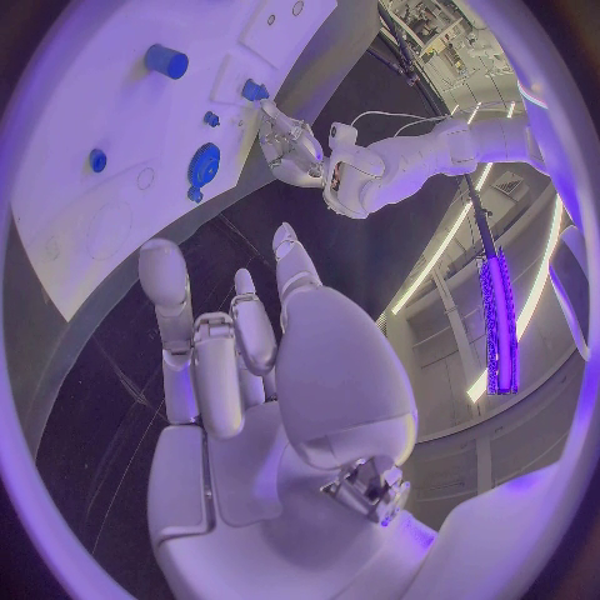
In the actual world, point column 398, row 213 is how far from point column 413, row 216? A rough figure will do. Around 5 in
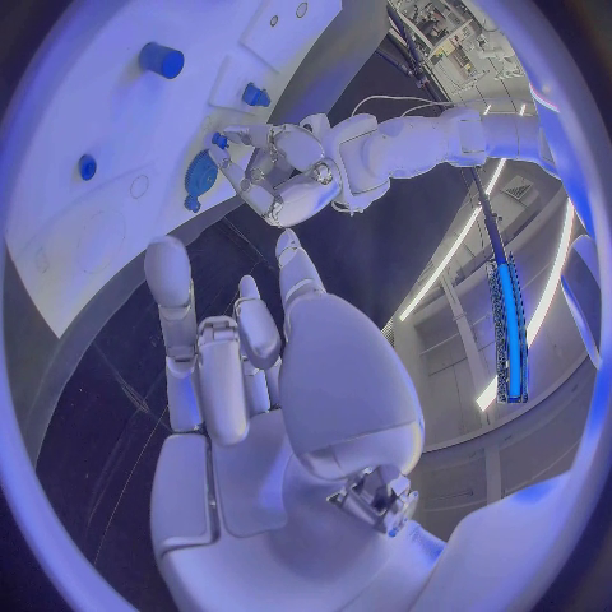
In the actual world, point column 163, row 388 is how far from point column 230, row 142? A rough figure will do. Around 29 in
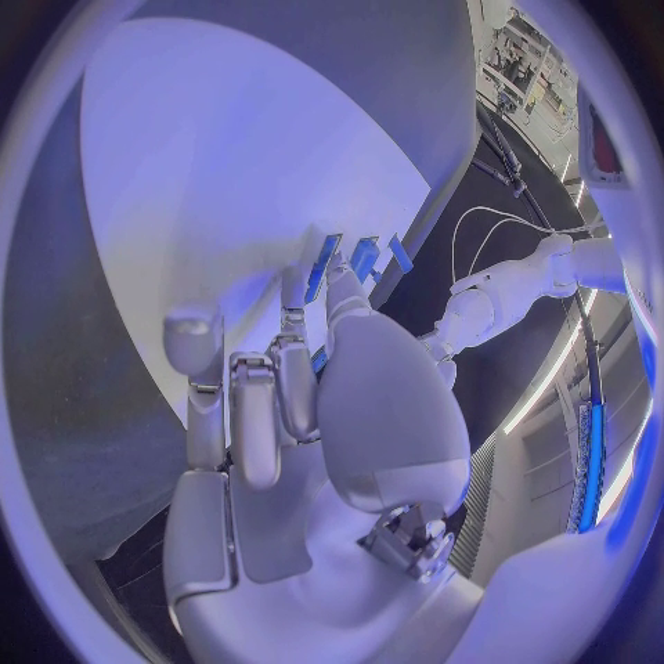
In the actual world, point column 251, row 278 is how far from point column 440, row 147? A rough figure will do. Around 11 in
